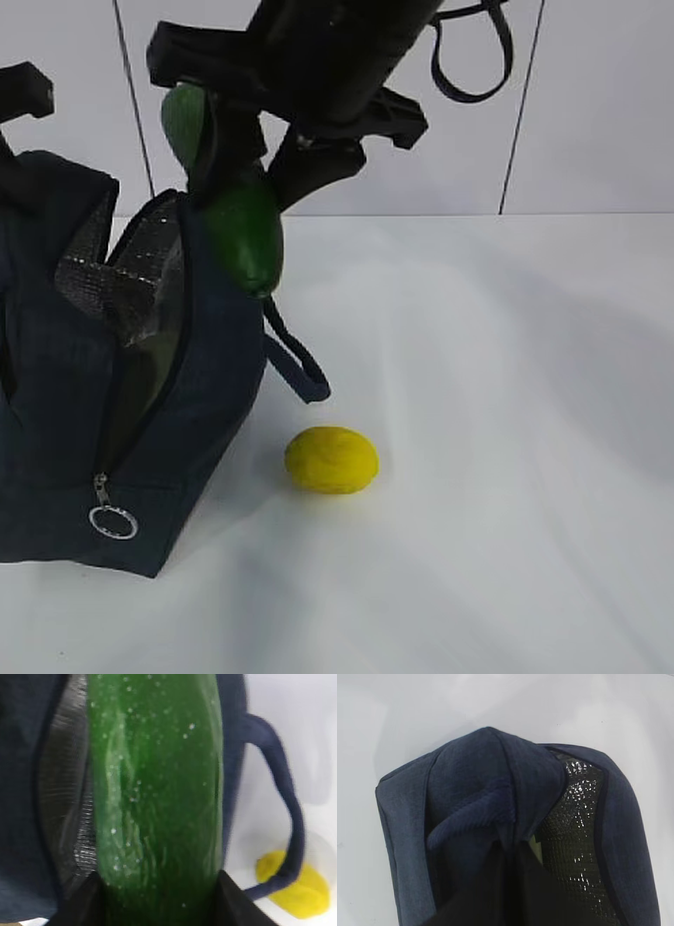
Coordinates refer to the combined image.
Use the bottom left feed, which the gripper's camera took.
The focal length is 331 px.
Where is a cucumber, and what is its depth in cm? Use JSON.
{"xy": [158, 809], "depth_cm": 9.1}
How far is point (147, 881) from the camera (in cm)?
9.5
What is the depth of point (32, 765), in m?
0.135
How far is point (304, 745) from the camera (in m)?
0.307
